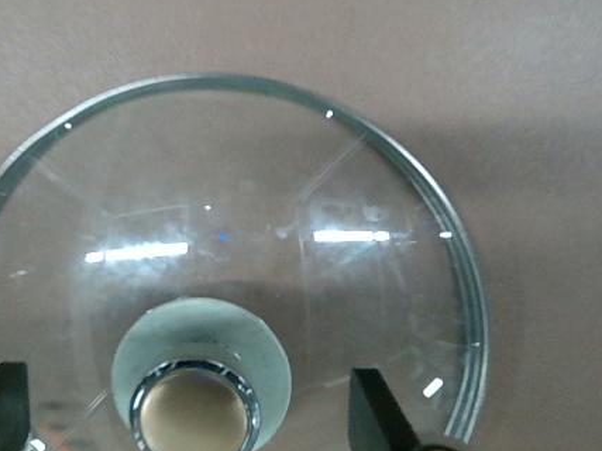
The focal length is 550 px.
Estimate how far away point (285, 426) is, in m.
0.255
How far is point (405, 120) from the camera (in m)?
0.236
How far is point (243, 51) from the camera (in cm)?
23.5
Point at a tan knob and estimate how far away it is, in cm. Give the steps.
Position in the image: (196, 416)
Edge pixels: (150, 449), (236, 392)
Size in the image = √((236 - 150)² + (449 - 392)²) = 103 px
Physical size ≈ 3.6 cm
Depth = focal length · physical size / size in the image = 550 · 3.6 / 103 = 19.2 cm
